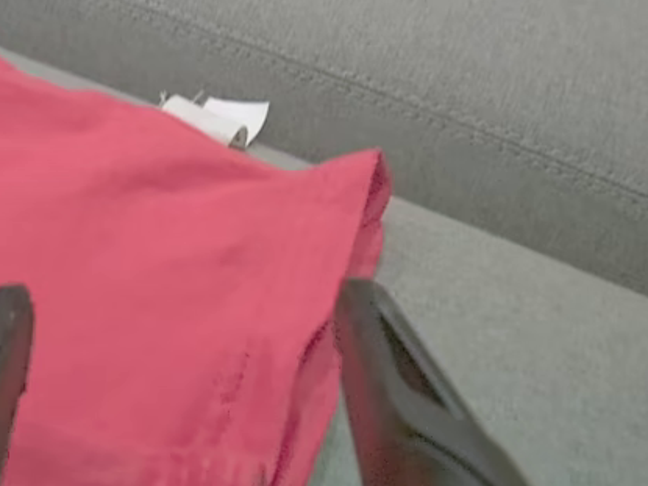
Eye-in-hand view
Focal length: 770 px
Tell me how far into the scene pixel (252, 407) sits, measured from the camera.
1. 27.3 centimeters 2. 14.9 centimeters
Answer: 2
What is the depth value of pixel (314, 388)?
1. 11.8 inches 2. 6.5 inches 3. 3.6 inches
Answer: 2
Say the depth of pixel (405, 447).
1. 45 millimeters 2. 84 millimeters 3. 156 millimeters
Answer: 2
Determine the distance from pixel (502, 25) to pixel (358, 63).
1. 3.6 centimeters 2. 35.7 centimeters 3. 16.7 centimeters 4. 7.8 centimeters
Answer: 4
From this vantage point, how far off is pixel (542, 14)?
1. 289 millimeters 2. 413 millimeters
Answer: 2
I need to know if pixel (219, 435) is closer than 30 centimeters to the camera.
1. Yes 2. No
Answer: 1
